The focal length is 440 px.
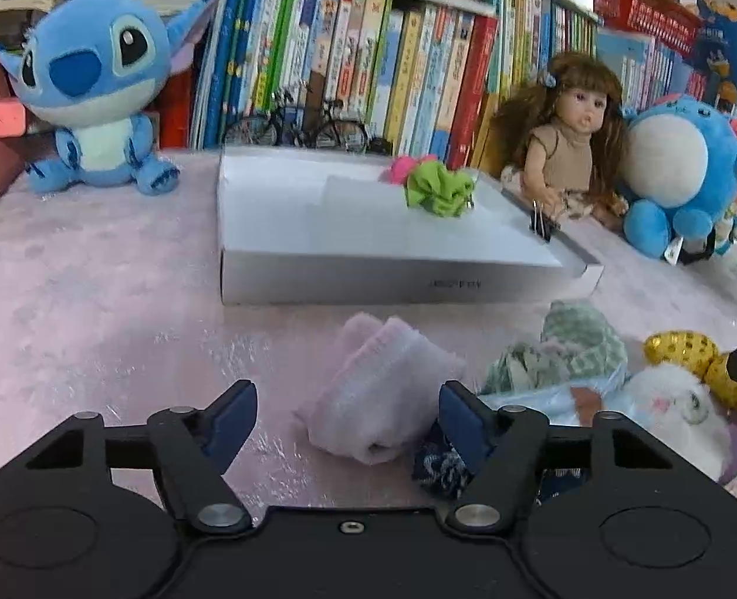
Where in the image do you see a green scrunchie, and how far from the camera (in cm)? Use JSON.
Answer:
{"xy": [439, 193], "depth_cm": 41.0}

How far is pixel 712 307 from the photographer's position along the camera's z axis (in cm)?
41.3

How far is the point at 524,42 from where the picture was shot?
1.791ft

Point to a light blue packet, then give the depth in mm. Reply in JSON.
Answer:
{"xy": [560, 403], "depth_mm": 165}

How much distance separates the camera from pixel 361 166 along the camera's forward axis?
458 mm

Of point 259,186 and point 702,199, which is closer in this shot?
point 259,186

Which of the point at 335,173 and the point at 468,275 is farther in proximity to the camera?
the point at 335,173

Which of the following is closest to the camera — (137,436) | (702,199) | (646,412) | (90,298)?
(137,436)

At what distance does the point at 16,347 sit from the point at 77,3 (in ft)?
0.933

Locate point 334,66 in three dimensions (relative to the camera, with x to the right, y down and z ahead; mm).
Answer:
(-40, -288, 487)

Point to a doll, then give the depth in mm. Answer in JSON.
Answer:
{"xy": [569, 142], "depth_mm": 498}

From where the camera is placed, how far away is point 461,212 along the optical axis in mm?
429

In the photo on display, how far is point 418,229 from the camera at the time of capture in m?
0.394

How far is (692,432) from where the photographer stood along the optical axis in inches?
6.77

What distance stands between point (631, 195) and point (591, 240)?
124 mm

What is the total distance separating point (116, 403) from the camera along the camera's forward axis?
174 millimetres

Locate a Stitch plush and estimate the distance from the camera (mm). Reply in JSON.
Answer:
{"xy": [95, 88], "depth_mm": 272}

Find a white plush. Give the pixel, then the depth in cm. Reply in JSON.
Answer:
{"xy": [672, 412], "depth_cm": 17.6}

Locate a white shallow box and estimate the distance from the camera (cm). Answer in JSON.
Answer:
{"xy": [390, 276], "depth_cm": 27.0}

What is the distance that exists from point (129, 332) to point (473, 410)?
188mm

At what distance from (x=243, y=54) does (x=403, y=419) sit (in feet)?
1.451

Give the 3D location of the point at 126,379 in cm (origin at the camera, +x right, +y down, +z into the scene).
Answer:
(-11.7, 4.0, 18.7)

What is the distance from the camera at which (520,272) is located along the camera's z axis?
0.984ft
